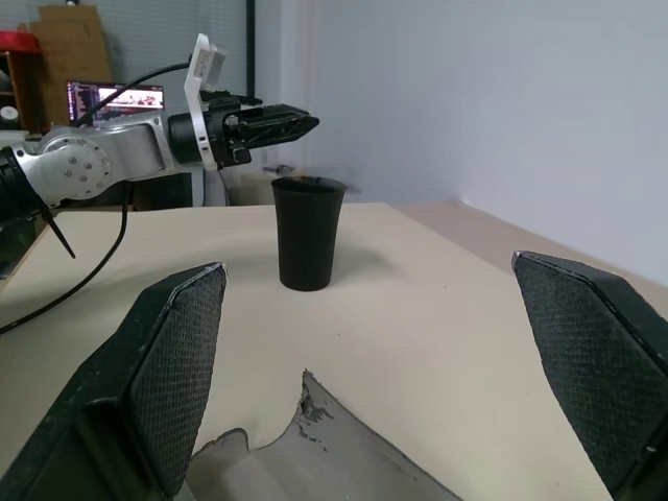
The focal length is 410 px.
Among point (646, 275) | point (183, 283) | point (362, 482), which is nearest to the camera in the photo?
point (183, 283)

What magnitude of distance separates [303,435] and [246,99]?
29.8cm

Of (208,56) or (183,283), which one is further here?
(208,56)

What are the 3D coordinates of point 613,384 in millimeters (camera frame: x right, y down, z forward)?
(46, 22, 67)

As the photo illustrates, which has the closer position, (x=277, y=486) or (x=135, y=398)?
(x=135, y=398)

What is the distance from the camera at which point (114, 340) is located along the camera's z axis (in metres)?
0.064

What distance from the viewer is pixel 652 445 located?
61mm

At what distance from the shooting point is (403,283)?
1.669 feet

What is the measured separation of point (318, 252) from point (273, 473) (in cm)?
25.6

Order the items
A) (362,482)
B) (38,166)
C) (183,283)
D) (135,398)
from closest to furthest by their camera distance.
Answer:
(135,398) < (183,283) < (362,482) < (38,166)

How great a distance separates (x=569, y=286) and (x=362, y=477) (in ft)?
0.653

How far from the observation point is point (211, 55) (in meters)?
0.360

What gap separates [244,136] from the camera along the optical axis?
1.236 feet

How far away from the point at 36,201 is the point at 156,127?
0.119 m

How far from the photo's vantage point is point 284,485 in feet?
0.758

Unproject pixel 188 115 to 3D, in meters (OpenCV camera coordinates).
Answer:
(-0.132, -0.125, 0.382)

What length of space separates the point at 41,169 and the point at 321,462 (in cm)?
31.6

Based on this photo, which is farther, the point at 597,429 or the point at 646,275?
the point at 646,275

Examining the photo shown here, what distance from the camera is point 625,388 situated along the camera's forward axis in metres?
0.064

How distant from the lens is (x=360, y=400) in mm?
308

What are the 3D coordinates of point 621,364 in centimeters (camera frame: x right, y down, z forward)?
(4.6, 1.8, 6.5)

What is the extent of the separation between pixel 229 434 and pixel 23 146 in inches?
11.44

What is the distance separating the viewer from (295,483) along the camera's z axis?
233 mm
